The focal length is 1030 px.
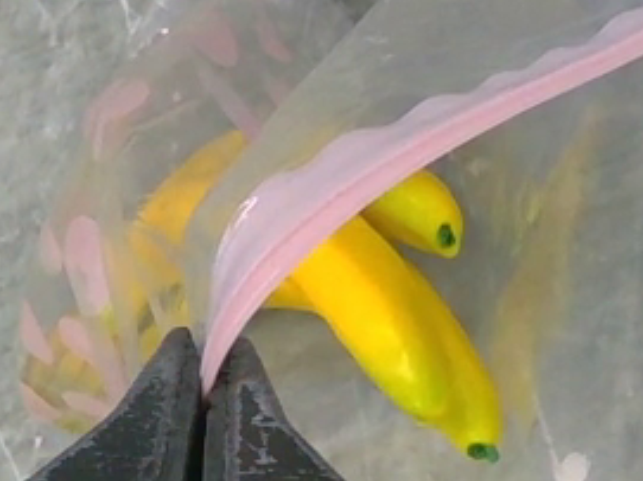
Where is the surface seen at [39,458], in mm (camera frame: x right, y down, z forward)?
(-121, 93, 429)

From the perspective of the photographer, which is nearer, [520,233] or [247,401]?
[247,401]

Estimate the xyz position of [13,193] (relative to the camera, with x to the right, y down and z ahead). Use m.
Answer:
(-0.133, -0.020, 0.434)

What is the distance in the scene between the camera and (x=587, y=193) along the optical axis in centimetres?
41.3

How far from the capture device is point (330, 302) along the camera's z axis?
0.953ft

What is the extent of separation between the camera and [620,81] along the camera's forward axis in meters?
0.41

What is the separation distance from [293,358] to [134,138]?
4.45 inches

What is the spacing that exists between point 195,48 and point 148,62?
0.071 ft

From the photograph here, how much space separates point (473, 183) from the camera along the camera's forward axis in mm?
418

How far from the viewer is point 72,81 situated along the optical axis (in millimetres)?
434

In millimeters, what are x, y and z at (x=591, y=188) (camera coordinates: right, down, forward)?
(106, -21, 413)

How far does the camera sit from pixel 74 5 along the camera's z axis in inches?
17.11

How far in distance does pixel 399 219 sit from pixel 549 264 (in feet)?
0.40

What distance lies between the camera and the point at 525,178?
0.41 metres

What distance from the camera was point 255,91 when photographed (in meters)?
0.42

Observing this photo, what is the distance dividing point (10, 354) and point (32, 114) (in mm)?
103

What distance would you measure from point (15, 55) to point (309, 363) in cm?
18.3

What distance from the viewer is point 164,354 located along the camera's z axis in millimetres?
130

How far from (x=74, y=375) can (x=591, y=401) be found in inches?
8.25
